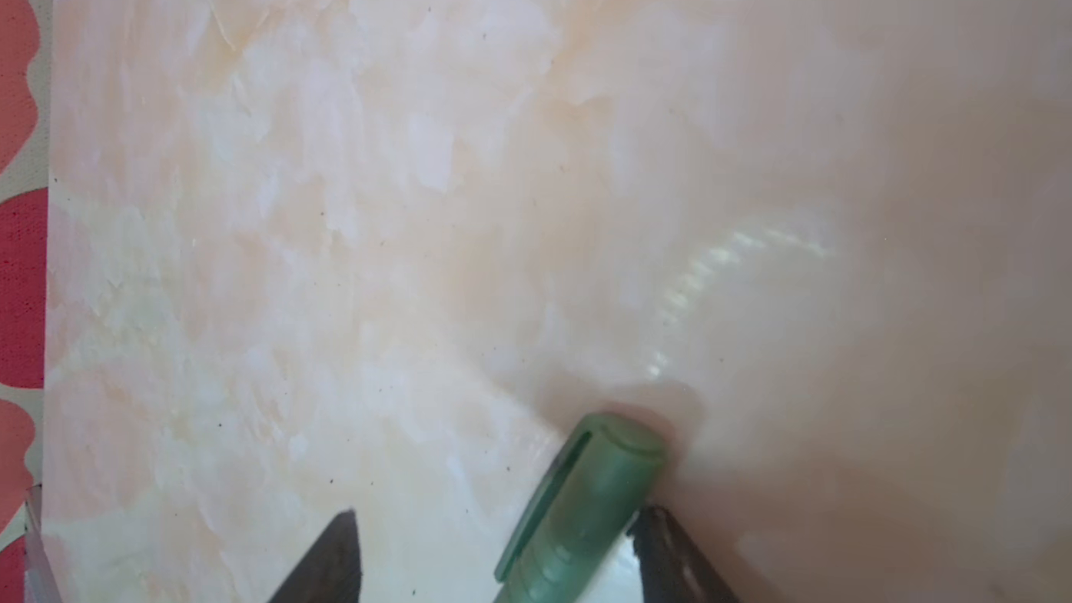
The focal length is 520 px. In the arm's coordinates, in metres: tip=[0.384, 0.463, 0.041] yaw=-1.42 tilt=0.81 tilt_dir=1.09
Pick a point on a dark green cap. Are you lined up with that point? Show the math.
Dark green cap: at (577, 540)
Spot straight below the gripper: (541, 501)
Gap right in the image ≈ 0.010 m
Gap up in the image ≈ -0.003 m
Image right, in the arm's axes = (cos(yaw), sin(yaw)) = (cos(-1.42), sin(-1.42)) = (0.150, -0.989)
Image up, in the arm's axes = (-sin(yaw), cos(yaw)) = (0.989, 0.150)
Move = gap right × image right + gap up × image up = 0.010 × (0.150, -0.989) + (-0.003) × (0.989, 0.150) = (-0.001, -0.010) m
Goal = tip + move = (0.384, 0.463) + (-0.001, -0.010) = (0.383, 0.453) m
Length of the move = √((-0.001)² + (-0.010)²) = 0.010 m
Lined up (within 0.02 m)? 0.010 < 0.02, so yes
